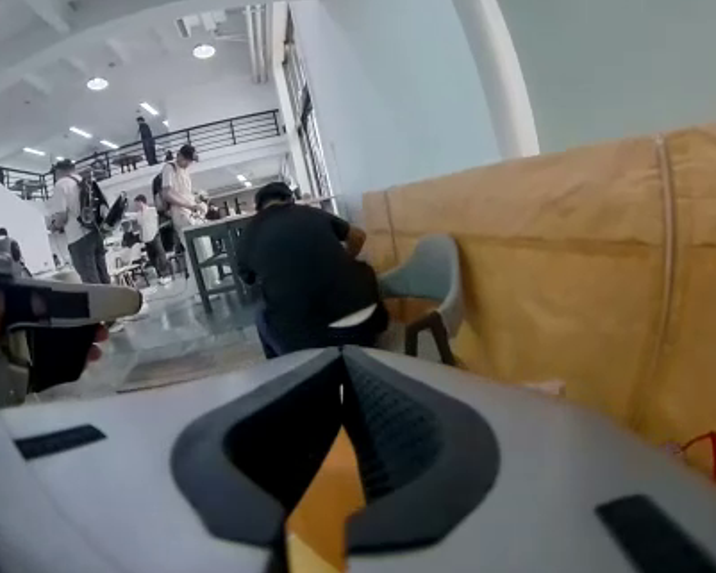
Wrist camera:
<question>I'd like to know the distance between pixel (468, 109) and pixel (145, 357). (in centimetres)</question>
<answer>239.1 cm</answer>
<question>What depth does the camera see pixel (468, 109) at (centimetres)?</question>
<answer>71.2 cm</answer>
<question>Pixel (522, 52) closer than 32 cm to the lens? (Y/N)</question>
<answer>N</answer>
